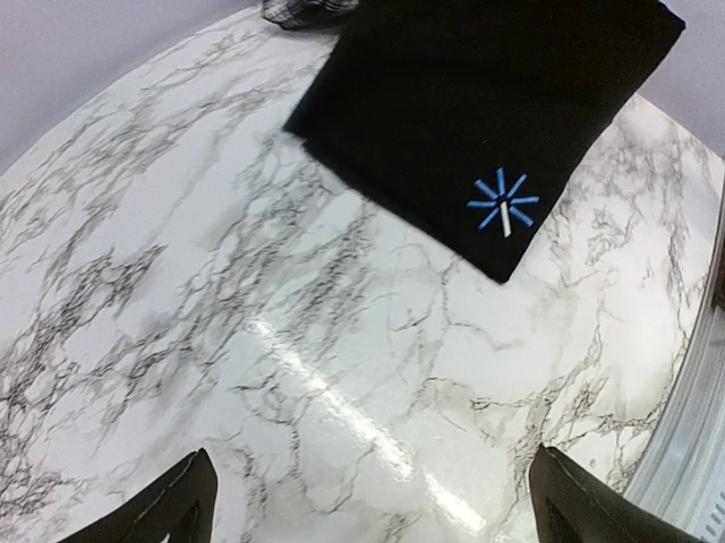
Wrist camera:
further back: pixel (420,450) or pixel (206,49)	Pixel (206,49).
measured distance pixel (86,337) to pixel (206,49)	0.393 meters.
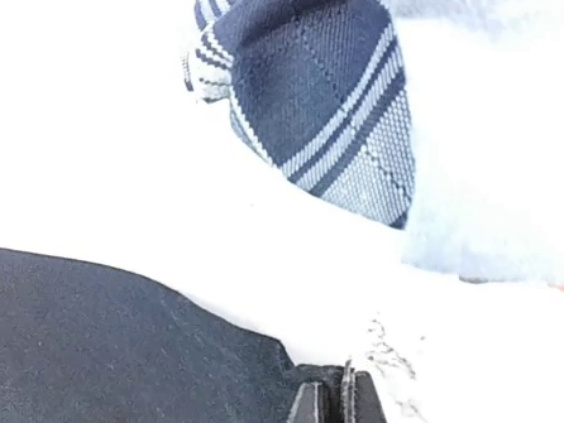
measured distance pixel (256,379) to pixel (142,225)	0.088 meters.
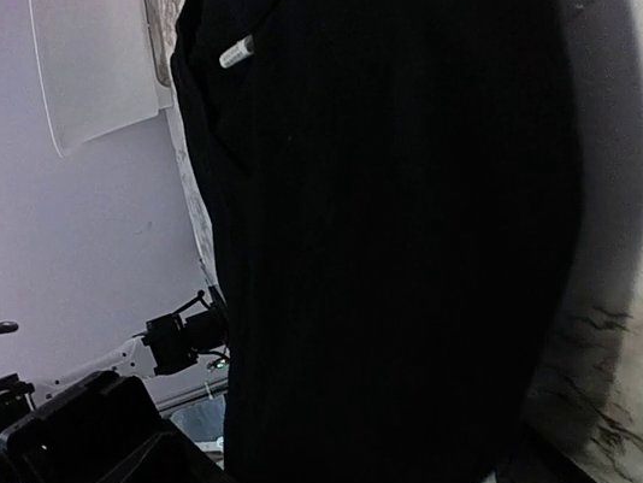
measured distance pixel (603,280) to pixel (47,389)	0.579 meters.
